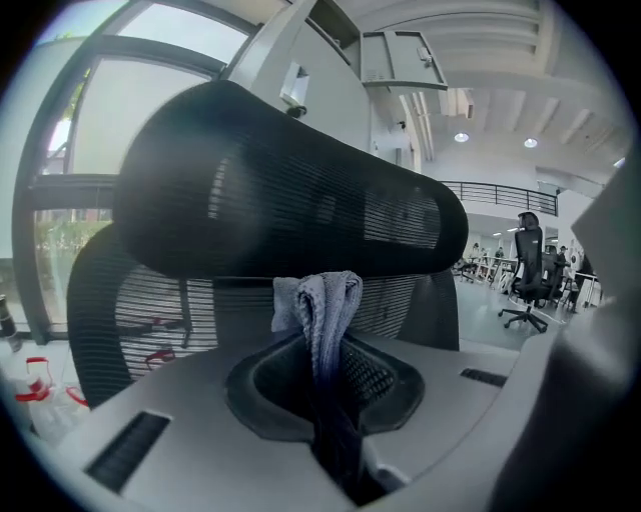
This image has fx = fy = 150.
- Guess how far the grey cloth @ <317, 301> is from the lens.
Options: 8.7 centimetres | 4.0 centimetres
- 8.7 centimetres
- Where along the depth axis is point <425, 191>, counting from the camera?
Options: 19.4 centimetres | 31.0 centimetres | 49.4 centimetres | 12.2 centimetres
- 19.4 centimetres
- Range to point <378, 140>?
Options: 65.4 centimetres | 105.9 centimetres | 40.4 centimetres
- 40.4 centimetres
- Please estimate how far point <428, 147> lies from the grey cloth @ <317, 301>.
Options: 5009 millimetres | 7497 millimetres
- 7497 millimetres
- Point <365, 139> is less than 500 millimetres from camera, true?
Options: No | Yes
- Yes
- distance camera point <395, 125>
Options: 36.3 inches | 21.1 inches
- 21.1 inches
